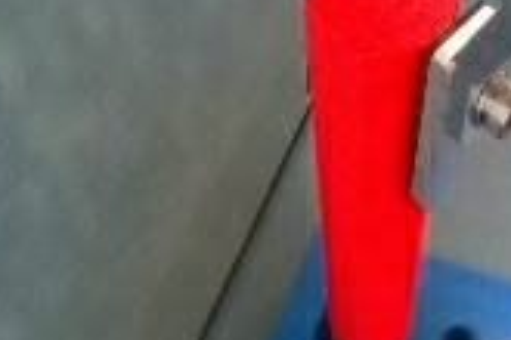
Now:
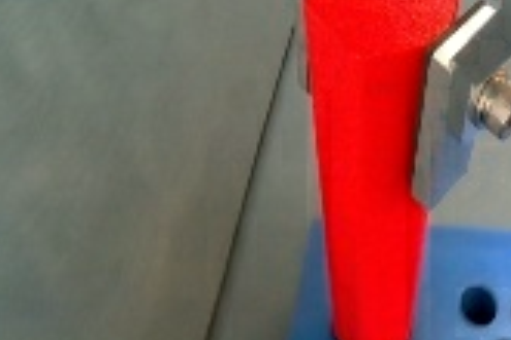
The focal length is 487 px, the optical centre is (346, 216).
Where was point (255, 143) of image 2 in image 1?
[292, 134]
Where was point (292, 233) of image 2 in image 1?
[311, 228]
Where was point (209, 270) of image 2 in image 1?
[227, 245]
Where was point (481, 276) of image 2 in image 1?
[469, 317]
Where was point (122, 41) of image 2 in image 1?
[177, 17]
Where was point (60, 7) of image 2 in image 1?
out of view
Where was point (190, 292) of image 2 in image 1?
[206, 261]
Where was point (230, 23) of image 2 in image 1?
[285, 14]
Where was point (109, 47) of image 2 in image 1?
[165, 21]
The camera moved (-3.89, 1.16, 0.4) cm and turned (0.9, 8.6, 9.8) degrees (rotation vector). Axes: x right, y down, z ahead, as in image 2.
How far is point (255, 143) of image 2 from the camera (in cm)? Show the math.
Same point in image 1: (292, 134)
Lens distortion: small, but non-square pixels can throw off triangulation
Estimated depth ≈ 38.1 cm
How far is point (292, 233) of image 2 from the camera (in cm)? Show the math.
Same point in image 1: (311, 228)
Lens distortion: small
Corrected for the turn = (311, 228) rotated by (-0.9, -8.6, -9.8) degrees = (240, 248)
Parallax in x = 240 - 292 = -52 px
Pixels from centre = 240 - 346 = -106 px
Depth = (focal length * move right - pixels from centre * move ahead) / parallax = (487 * (-3.89) - (-106) * 0.4) / (-52) = (-1894.43 - (-42.4)) / (-52) = -1852.03 / (-52) = 35.6 cm
